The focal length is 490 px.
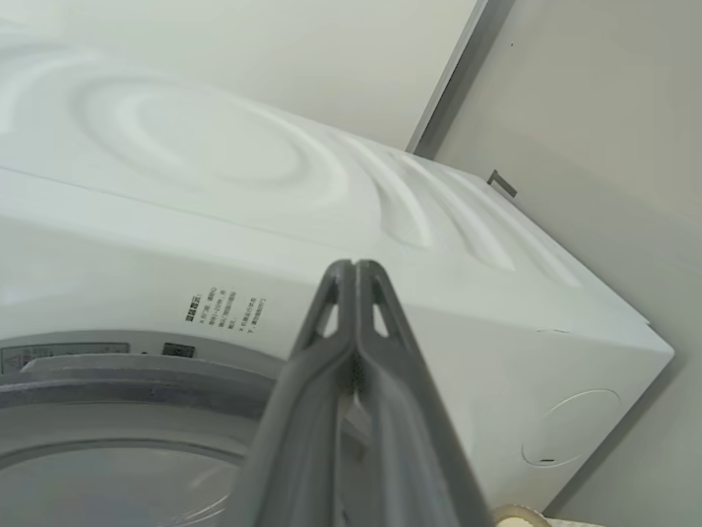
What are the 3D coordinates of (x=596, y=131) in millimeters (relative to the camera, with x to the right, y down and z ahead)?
(330, -180, 662)

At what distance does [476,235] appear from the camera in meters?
0.531

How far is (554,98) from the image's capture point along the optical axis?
0.756m

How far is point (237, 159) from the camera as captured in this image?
0.435 m

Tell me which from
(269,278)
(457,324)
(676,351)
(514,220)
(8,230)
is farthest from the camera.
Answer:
(514,220)

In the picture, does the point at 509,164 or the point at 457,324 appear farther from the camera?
the point at 509,164

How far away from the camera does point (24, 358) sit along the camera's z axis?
0.289 m

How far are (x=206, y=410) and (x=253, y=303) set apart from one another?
0.248 ft

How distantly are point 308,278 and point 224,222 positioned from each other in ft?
0.225

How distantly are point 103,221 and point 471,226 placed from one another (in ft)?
1.290

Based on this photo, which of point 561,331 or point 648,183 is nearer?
point 561,331

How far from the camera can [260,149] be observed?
0.482 meters

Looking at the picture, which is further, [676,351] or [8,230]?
[676,351]

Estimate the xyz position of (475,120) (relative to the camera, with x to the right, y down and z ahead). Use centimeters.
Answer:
(24.1, -28.2, 95.5)

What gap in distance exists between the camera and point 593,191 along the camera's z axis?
2.093 ft

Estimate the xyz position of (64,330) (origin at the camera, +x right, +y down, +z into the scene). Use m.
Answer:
(-0.180, 0.041, 0.298)

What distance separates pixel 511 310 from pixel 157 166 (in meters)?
0.296

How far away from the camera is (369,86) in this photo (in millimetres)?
881

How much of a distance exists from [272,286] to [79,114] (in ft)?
0.695

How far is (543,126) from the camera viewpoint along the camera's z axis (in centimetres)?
76.5

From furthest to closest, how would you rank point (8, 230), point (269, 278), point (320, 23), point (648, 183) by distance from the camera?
1. point (320, 23)
2. point (648, 183)
3. point (269, 278)
4. point (8, 230)

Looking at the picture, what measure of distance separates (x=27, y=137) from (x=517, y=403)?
1.451 ft

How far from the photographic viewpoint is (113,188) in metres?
0.306
